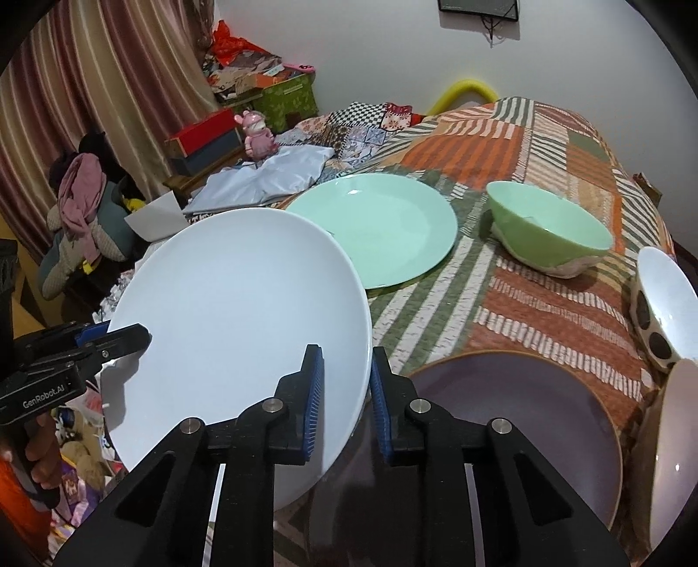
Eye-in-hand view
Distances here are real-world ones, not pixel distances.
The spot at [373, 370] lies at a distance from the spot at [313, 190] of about 26 cm.
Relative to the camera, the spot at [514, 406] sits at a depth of 12 cm.
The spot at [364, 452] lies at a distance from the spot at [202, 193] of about 84 cm.
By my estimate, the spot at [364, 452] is 13 cm from the camera.
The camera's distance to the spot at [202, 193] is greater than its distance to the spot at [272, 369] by 59 cm.
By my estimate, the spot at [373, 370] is 10 cm from the camera.
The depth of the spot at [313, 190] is 31 cm.
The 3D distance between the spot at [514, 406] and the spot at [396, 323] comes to 10 cm.
